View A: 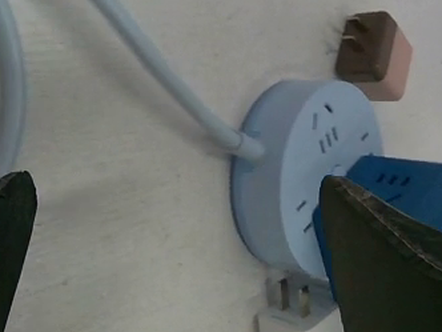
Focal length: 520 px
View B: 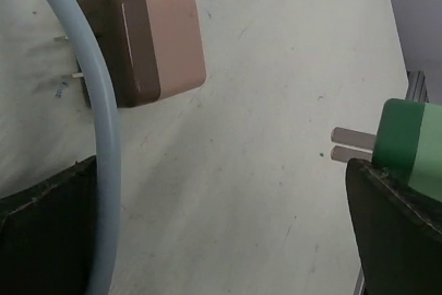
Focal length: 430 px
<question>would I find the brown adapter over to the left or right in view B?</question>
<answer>left</answer>
